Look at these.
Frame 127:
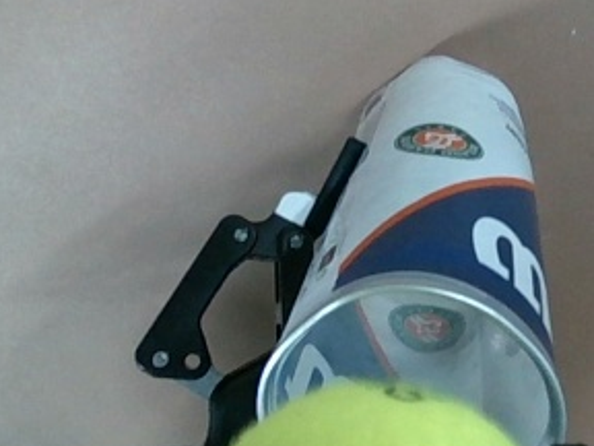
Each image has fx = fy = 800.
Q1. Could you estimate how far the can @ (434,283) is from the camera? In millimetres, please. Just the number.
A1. 181

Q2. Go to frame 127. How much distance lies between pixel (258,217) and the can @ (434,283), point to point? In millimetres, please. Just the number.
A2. 240

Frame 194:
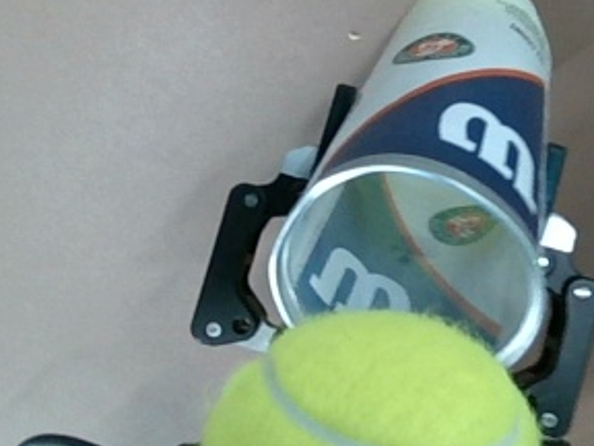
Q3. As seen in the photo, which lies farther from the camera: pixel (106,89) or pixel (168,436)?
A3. pixel (168,436)

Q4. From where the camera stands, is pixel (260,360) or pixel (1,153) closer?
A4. pixel (260,360)

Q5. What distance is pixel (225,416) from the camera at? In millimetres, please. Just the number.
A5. 152

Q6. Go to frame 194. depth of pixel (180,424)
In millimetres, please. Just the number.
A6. 605

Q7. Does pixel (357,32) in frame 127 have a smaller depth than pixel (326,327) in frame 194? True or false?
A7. False

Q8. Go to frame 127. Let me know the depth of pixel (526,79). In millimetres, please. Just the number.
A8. 357

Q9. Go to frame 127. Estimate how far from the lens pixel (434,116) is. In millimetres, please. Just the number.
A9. 271

